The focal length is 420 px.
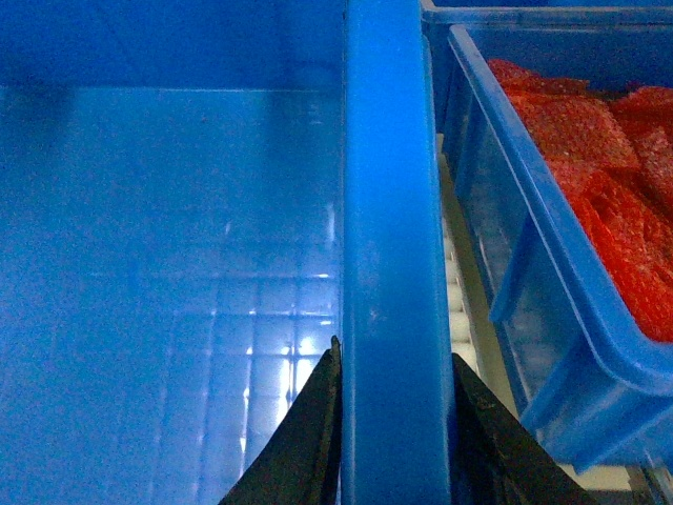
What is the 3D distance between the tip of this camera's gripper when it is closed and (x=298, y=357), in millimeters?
133

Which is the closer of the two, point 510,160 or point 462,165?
point 510,160

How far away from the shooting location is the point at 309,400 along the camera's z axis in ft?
0.246

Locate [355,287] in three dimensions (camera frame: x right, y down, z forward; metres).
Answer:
(0.002, 0.005, 0.074)

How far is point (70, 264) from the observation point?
0.811 ft

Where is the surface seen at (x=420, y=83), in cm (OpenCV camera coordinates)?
(1.5, -3.6, 8.5)

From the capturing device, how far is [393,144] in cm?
8.3

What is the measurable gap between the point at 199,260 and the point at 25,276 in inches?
4.27

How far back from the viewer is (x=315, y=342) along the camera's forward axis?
23.3cm

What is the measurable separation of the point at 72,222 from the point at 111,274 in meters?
0.044

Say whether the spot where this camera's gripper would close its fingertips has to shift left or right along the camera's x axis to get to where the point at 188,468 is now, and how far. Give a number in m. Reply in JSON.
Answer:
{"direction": "left", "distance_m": 0.084}

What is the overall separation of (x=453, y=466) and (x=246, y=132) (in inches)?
9.88

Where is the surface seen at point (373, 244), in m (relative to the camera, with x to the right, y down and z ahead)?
(0.005, -0.003, 0.077)

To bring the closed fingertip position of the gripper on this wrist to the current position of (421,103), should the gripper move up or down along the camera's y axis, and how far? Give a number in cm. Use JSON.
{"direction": "up", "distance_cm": 5.4}

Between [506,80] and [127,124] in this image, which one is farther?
[506,80]

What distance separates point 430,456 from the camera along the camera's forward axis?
0.221 ft

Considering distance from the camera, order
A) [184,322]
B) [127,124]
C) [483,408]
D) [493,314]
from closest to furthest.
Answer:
[483,408]
[184,322]
[127,124]
[493,314]

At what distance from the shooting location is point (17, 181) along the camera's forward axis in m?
0.278

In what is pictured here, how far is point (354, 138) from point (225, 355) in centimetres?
17.2

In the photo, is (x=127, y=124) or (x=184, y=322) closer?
(x=184, y=322)

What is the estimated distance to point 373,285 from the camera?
0.075 metres

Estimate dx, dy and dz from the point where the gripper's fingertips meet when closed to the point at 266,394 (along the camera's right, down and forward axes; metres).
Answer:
(-0.049, 0.046, 0.116)

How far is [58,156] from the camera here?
0.278m

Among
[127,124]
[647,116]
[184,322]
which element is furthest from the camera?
[647,116]

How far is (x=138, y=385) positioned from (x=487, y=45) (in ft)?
1.637

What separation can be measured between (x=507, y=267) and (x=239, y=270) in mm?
213

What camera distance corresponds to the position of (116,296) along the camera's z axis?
0.241 meters
